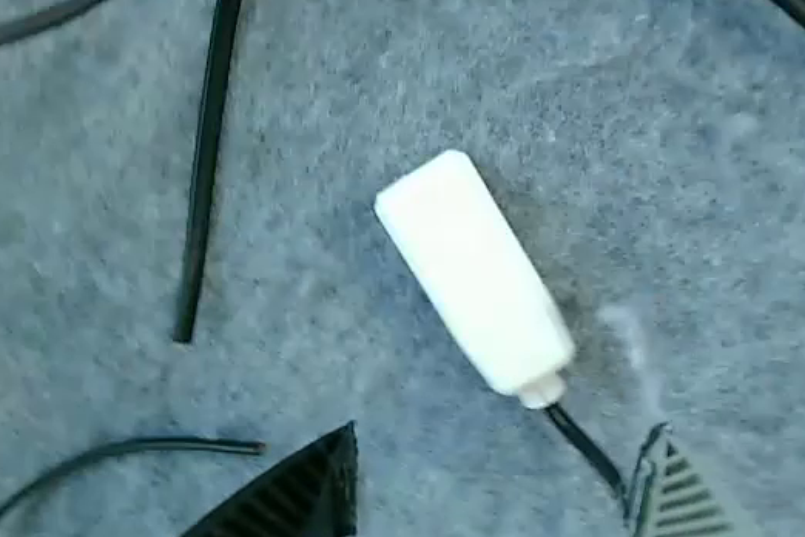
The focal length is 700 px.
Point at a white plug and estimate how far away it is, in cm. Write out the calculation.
Location: (441, 216)
Endpoints: (414, 172), (553, 401)
Size in the image = √((553 − 414)² + (401 − 172)²) = 268 px
Physical size ≈ 6.3 cm
Depth = focal length × physical size / size in the image = 700 × 6.3 / 268 = 16.5 cm
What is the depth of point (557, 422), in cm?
17.4
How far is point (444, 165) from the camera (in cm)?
15.2
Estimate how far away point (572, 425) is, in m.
0.173
